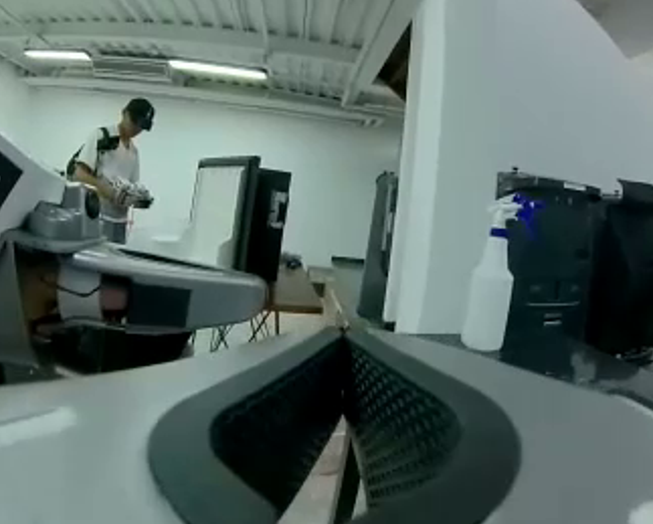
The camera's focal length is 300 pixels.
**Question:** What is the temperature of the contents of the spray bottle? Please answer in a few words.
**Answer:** Cannot be determined from the photo.

**Question:** Can you measure pixel (409,247) to the spray bottle seen at (488,280), in centimetres? Reply in plain English.
**Answer:** About 55.5cm apart.

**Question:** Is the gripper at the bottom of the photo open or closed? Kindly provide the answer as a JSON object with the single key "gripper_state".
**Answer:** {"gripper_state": "closed"}

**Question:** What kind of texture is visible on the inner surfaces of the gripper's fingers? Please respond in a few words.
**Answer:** A grid-like, perforated texture.

**Question:** Estimate how far pixel (73,128) lies from pixel (589,83) in the physical scene. [centimetres] Reply in plain English.
**Answer:** 607.6cm or so.

